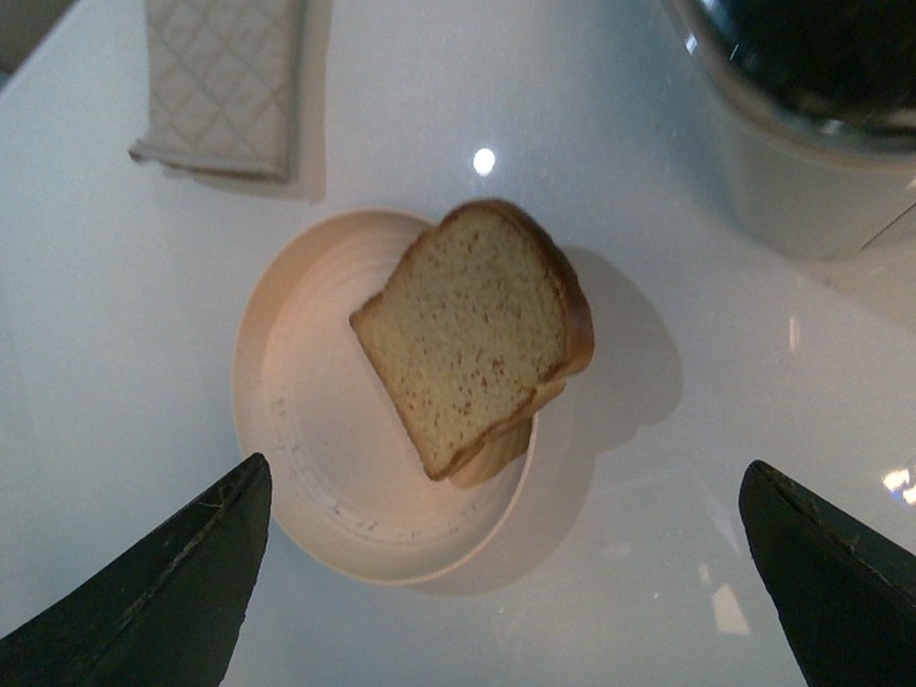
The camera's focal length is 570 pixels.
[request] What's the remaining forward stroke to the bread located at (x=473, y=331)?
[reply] Approximately 17.7cm.
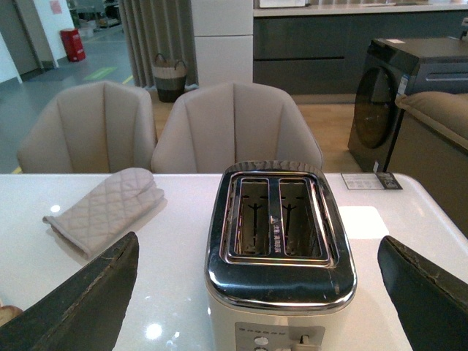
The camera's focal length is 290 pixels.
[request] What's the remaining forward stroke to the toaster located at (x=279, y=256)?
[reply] Approximately 14.5cm.
